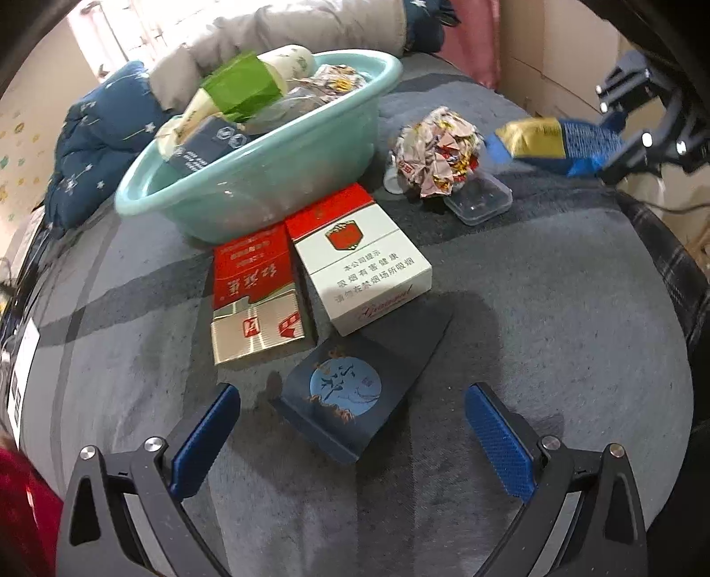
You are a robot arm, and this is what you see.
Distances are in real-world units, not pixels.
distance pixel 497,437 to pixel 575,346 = 3.3 inches
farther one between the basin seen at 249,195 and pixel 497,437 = the basin seen at 249,195
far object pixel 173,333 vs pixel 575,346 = pixel 173,333
